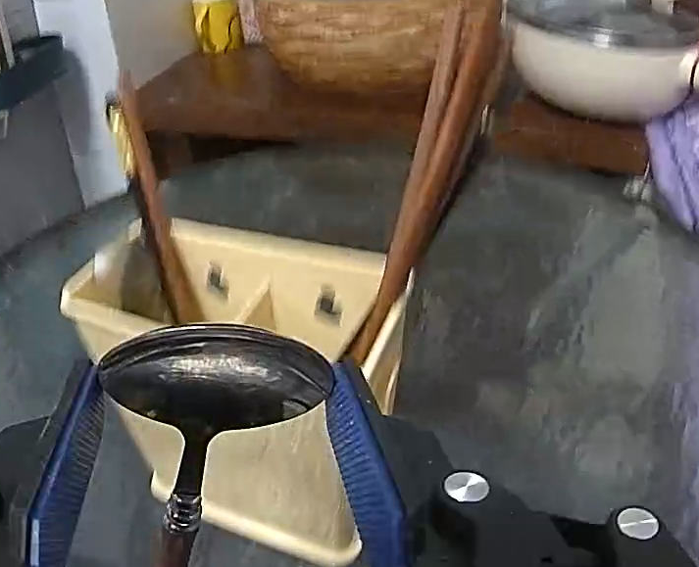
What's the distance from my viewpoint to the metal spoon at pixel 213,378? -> Approximately 11.3 cm
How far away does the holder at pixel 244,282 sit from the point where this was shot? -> Approximately 29.2 cm
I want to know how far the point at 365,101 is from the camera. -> Approximately 80.1 cm
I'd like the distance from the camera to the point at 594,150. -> Approximately 68.6 cm
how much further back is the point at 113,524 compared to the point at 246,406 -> Approximately 20.8 cm
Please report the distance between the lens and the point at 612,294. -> Approximately 47.0 cm
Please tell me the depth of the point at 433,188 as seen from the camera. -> Approximately 21.1 cm
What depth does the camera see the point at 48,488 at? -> Approximately 7.6 cm
